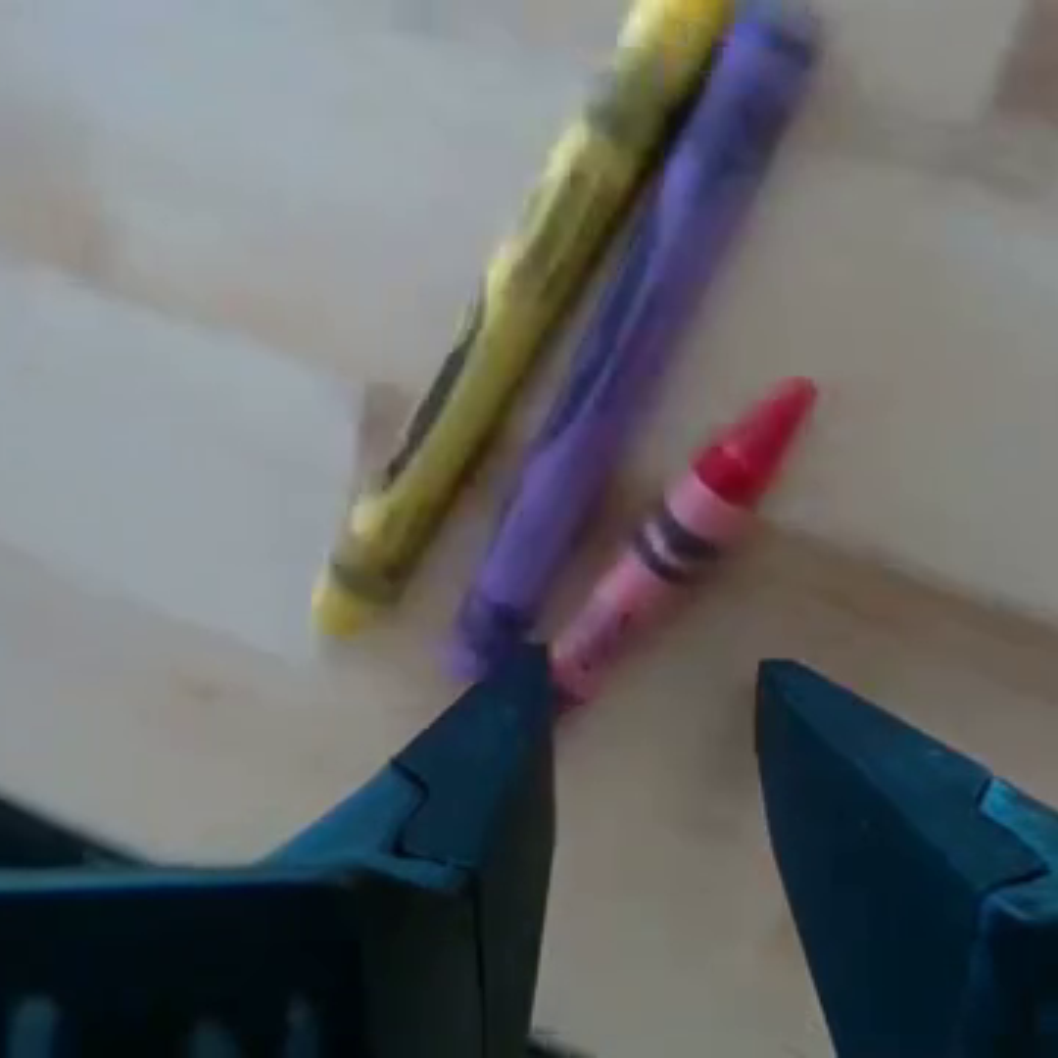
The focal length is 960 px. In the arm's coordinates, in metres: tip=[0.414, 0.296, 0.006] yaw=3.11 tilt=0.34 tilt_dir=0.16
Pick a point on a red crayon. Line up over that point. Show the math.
Red crayon: pixel (680, 536)
Spot straight below the gripper: (690, 665)
Gap right in the image ≈ -0.002 m
Gap up in the image ≈ 0.018 m
Image right, in the arm's axes = (cos(yaw), sin(yaw)) = (cos(3.11), sin(3.11)) = (-1.000, 0.032)
Image up, in the arm's axes = (-sin(yaw), cos(yaw)) = (-0.032, -1.000)
Move = gap right * image right + gap up * image up = -0.002 * (-1.000, 0.032) + 0.018 * (-0.032, -1.000) = (0.001, -0.018) m
Goal = tip + move = (0.414, 0.296) + (0.001, -0.018) = (0.415, 0.278) m
Distance to move = sqrt(0.001^2 + (-0.018)^2) = 0.018 m
Lined up to begin with (within 0.02 m)? 0.018 < 0.02, so yes
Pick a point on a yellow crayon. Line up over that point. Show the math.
Yellow crayon: pixel (498, 324)
Spot straight below the gripper: (690, 665)
Gap right in the image ≈ -0.021 m
Gap up in the image ≈ 0.040 m
Image right, in the arm's axes = (cos(yaw), sin(yaw)) = (cos(3.11), sin(3.11)) = (-1.000, 0.032)
Image up, in the arm's axes = (-sin(yaw), cos(yaw)) = (-0.032, -1.000)
Move = gap right * image right + gap up * image up = -0.021 * (-1.000, 0.032) + 0.040 * (-0.032, -1.000) = (0.020, -0.041) m
Goal = tip + move = (0.414, 0.296) + (0.020, -0.041) = (0.434, 0.255) m
Distance to move = sqrt(0.020^2 + (-0.041)^2) = 0.046 m
Lined up to begin with (within 0.02 m)? 0.046 >= 0.02, so no
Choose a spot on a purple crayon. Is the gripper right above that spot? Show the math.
Purple crayon: pixel (630, 324)
Spot straight below the gripper: (690, 665)
Gap right in the image ≈ -0.007 m
Gap up in the image ≈ 0.042 m
Image right, in the arm's axes = (cos(yaw), sin(yaw)) = (cos(3.11), sin(3.11)) = (-1.000, 0.032)
Image up, in the arm's axes = (-sin(yaw), cos(yaw)) = (-0.032, -1.000)
Move = gap right * image right + gap up * image up = -0.007 * (-1.000, 0.032) + 0.042 * (-0.032, -1.000) = (0.006, -0.042) m
Goal = tip + move = (0.414, 0.296) + (0.006, -0.042) = (0.420, 0.254) m
Distance to move = sqrt(0.006^2 + (-0.042)^2) = 0.042 m
Lined up (within 0.02 m)? 0.042 >= 0.02, so no
